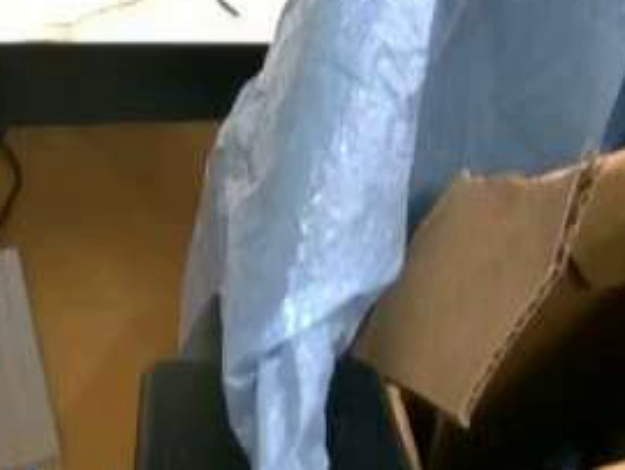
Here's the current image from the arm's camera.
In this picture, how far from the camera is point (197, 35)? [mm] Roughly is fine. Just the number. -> 254
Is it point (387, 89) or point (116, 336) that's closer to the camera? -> point (387, 89)
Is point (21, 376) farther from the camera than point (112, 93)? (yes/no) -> yes
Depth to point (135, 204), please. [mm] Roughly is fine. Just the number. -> 1164
